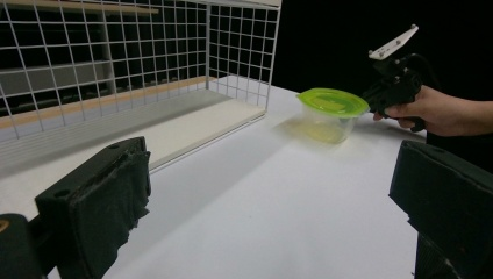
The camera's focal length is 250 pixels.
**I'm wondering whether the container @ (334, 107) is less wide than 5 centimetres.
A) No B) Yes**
A

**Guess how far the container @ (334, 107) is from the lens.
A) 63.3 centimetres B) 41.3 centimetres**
B

